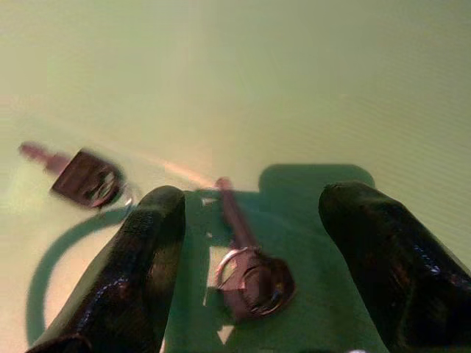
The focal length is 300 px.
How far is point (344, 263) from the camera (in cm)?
10.6
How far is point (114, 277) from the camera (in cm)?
6.0
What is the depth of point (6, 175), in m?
0.110
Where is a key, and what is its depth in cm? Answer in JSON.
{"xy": [89, 180], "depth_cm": 11.1}
